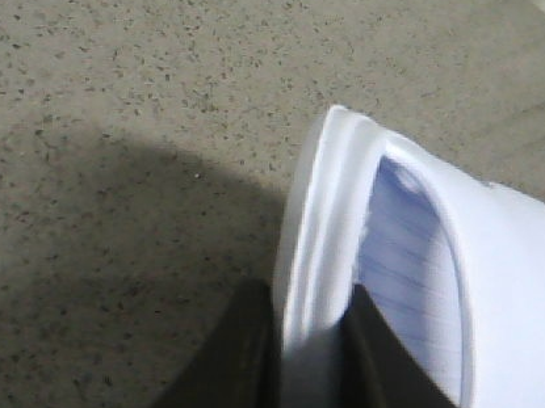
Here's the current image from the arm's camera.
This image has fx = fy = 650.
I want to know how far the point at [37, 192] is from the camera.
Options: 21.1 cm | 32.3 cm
21.1 cm
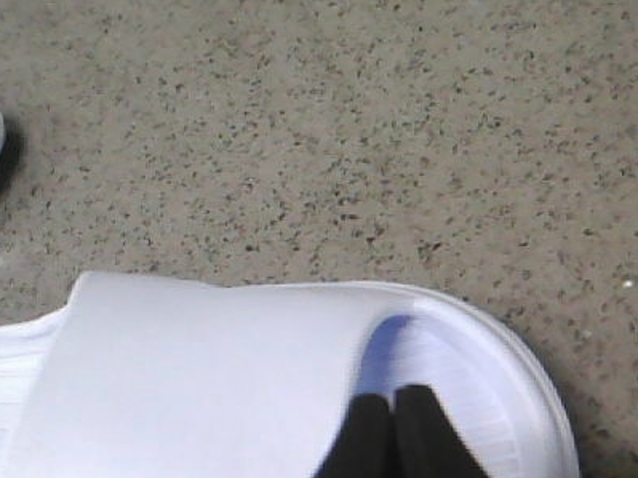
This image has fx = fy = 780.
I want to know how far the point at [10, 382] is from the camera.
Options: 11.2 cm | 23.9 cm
23.9 cm
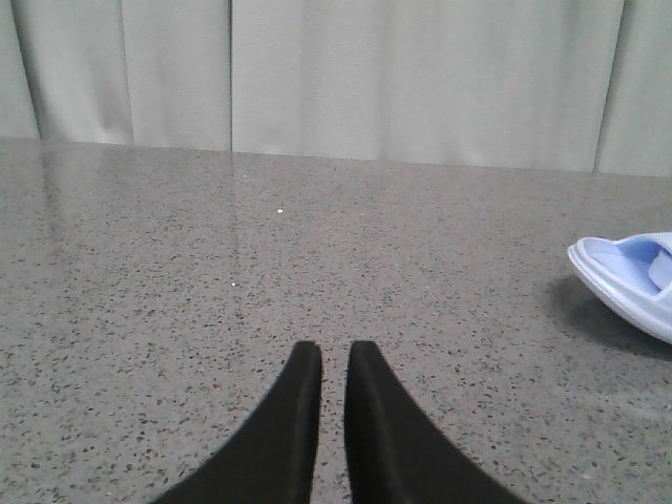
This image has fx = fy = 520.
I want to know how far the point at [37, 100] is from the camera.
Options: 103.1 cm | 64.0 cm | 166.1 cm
64.0 cm
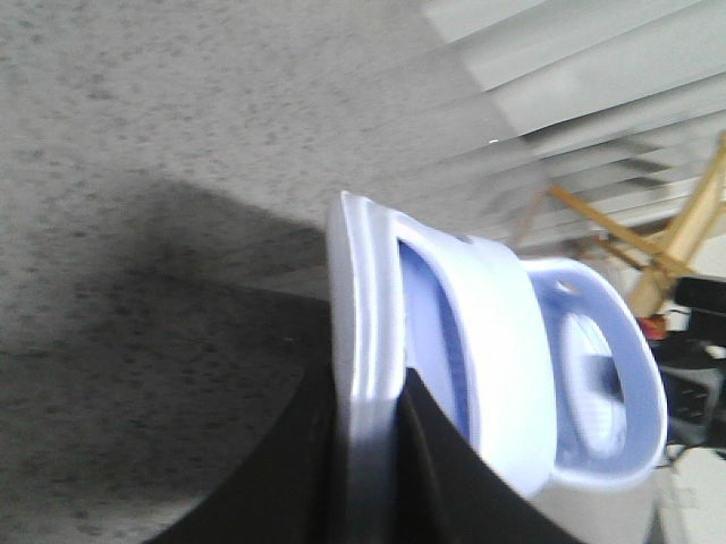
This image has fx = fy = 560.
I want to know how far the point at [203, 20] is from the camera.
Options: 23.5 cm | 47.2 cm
23.5 cm
